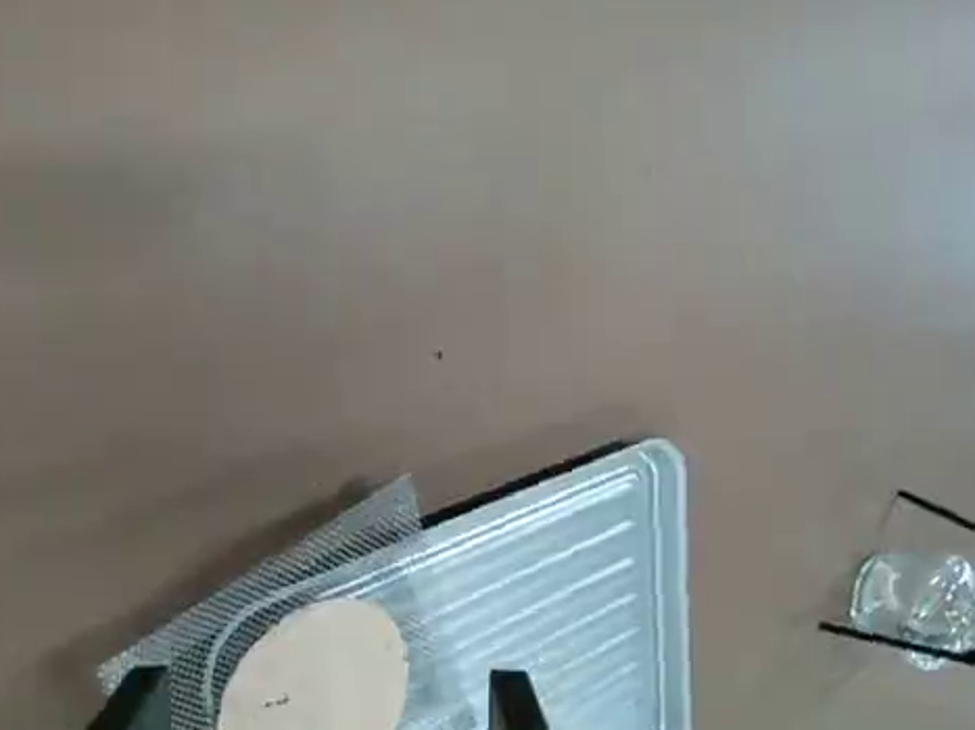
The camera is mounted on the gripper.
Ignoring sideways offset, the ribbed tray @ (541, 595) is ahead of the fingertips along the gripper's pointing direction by 0.213 m.
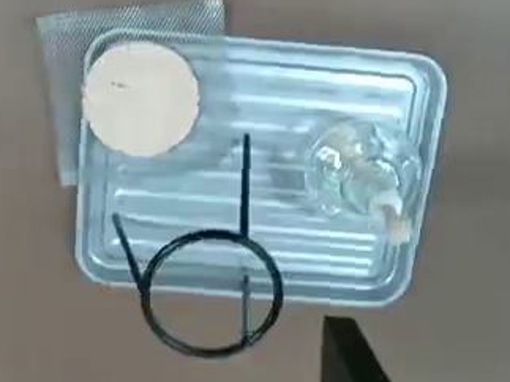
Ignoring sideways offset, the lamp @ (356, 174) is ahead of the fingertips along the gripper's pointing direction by 0.303 m.
